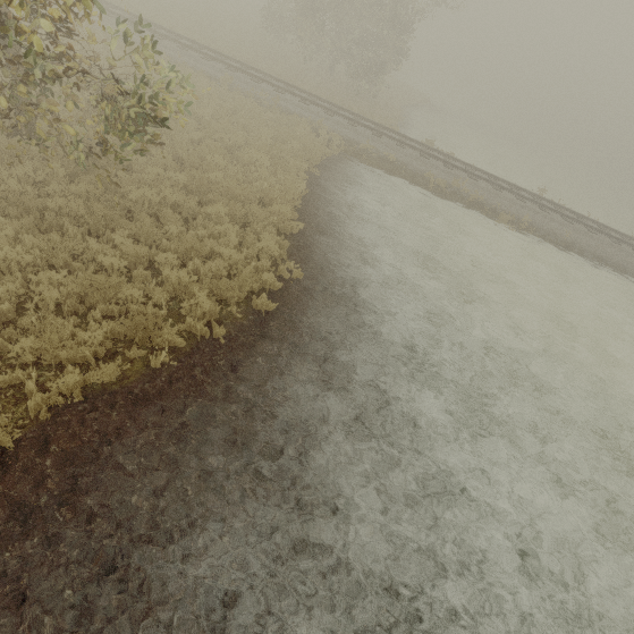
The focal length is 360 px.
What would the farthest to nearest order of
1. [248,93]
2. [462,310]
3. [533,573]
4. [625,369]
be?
1. [248,93]
2. [625,369]
3. [462,310]
4. [533,573]

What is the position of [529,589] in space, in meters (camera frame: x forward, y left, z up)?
(5.75, -3.33, -4.27)

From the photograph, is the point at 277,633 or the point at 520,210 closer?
the point at 277,633

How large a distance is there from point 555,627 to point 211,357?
6.82m

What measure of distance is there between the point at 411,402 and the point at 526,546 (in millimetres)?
3009

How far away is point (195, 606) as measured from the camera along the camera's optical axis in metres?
4.18

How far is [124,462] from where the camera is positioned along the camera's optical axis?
4.93 m

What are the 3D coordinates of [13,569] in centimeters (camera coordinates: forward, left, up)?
(385, 325, -270)

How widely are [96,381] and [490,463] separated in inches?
283

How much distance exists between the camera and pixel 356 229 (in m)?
12.4

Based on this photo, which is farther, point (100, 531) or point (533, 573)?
point (533, 573)

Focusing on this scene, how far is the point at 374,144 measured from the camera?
18.6 m

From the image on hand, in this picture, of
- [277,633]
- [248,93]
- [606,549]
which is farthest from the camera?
[248,93]

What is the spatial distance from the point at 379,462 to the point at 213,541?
2963 mm

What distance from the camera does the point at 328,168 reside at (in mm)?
15517

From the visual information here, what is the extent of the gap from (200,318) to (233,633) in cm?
477

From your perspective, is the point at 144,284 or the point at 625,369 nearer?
the point at 144,284

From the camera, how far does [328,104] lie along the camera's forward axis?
20.7 metres

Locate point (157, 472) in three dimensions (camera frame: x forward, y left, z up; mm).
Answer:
(4991, 2210, -2144)

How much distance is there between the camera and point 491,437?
25.5 ft

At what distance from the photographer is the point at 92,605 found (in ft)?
12.8
